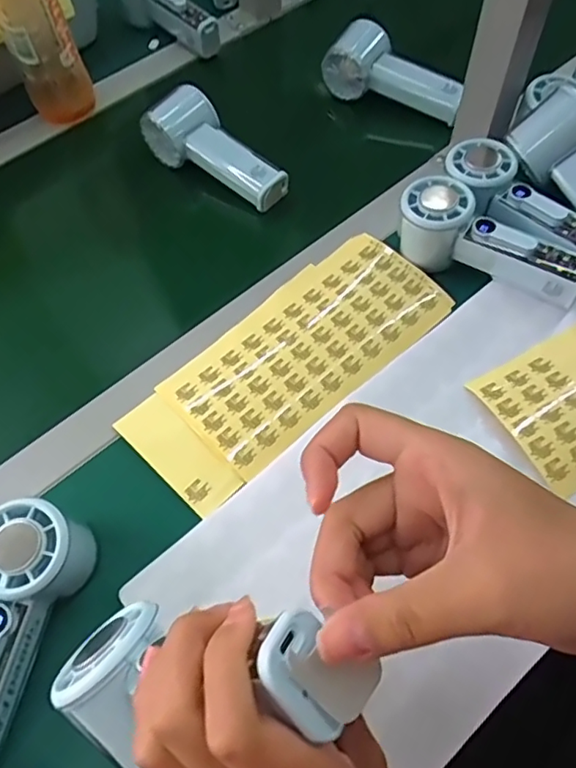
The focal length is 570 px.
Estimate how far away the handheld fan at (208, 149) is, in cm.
54.0
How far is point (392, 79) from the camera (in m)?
0.559
